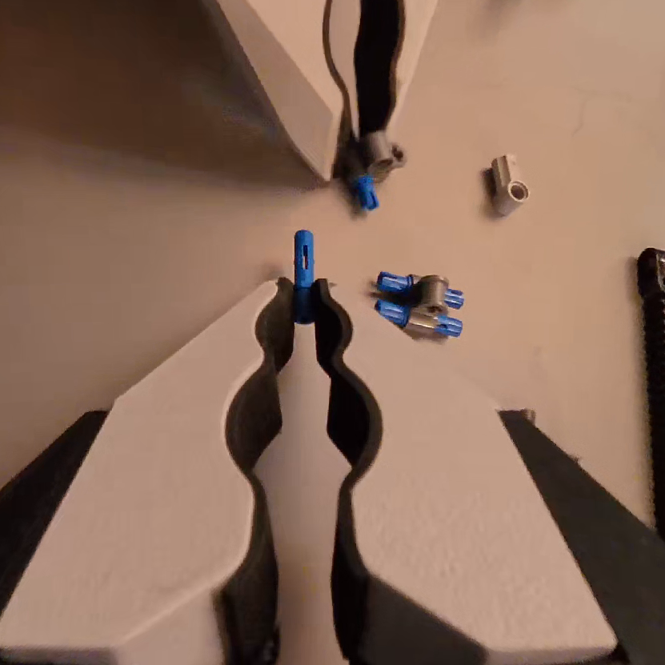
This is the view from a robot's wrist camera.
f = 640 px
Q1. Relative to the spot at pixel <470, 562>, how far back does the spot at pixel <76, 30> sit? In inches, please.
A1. 3.6

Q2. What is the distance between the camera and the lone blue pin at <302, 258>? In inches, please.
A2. 5.9

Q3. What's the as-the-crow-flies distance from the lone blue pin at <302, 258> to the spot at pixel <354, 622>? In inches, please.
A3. 3.6

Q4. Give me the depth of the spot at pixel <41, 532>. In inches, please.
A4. 2.9

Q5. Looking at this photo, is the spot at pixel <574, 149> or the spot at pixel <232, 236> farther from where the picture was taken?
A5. spot at pixel <574, 149>

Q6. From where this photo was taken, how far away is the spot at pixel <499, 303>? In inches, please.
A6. 7.3

